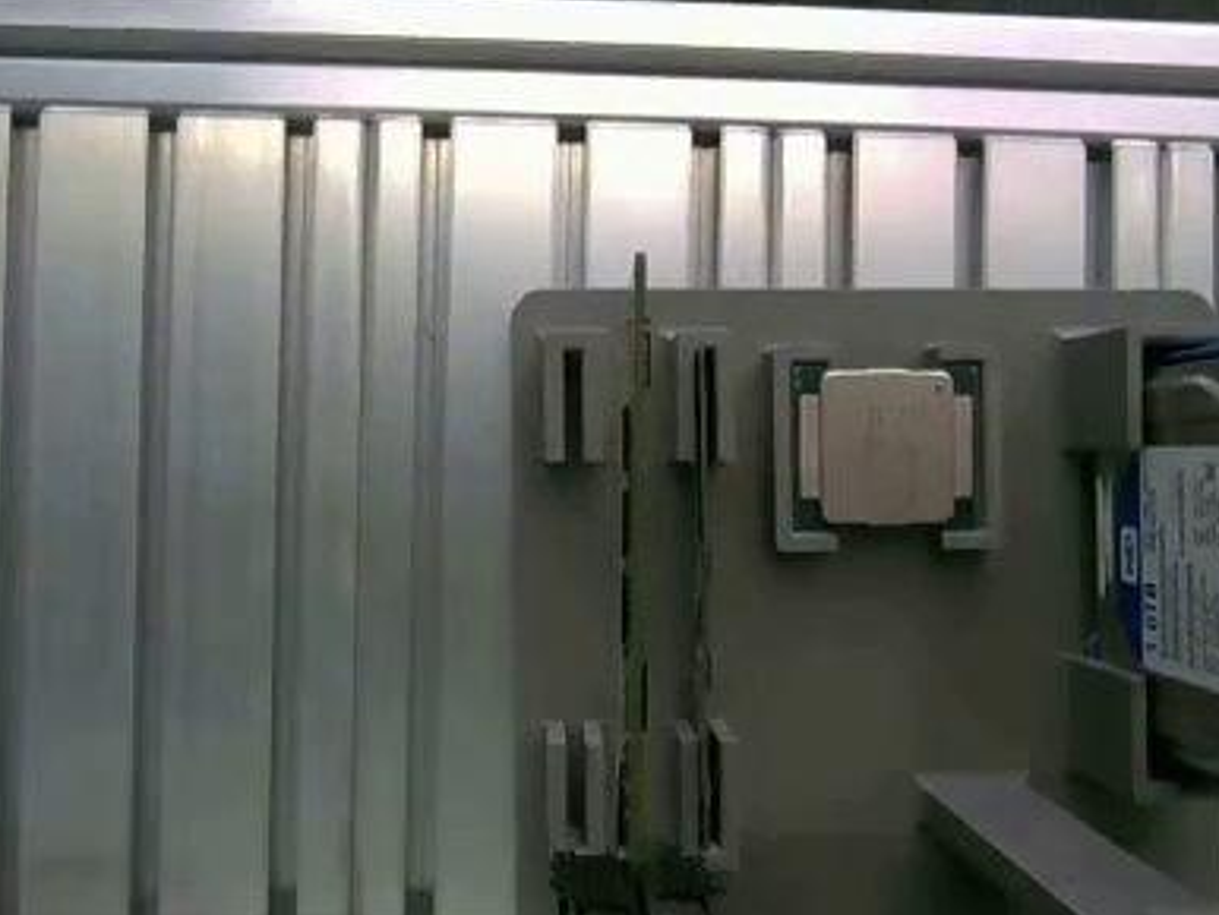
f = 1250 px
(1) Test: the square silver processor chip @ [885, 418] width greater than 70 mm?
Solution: No.
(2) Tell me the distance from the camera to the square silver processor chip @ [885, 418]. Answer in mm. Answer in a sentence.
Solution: In this image, the depth of the square silver processor chip @ [885, 418] is roughly 347 mm.
